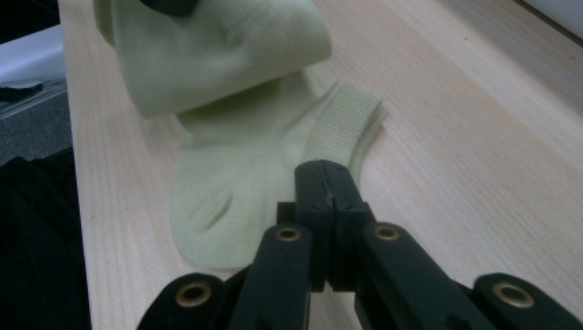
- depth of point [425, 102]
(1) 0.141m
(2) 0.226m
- (1) 0.141m
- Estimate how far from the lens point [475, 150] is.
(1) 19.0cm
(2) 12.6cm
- (2) 12.6cm
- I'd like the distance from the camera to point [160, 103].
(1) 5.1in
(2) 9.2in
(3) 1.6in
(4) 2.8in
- (1) 5.1in
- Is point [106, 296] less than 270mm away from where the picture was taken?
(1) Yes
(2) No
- (1) Yes
